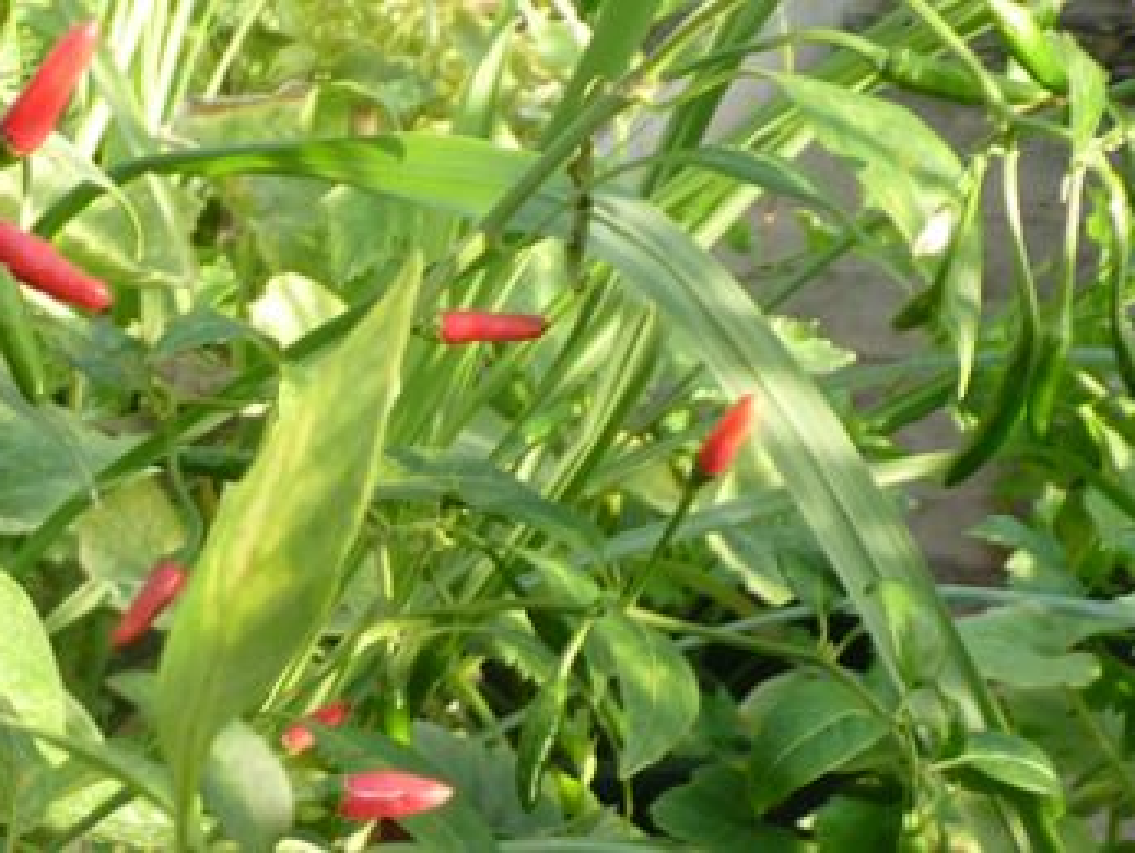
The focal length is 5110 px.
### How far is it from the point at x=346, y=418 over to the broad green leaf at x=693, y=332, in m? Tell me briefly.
Close to 0.46 metres.

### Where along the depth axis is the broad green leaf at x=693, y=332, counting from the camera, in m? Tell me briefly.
1.44 metres.

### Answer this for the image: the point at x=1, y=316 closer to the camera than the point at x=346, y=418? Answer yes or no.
No.

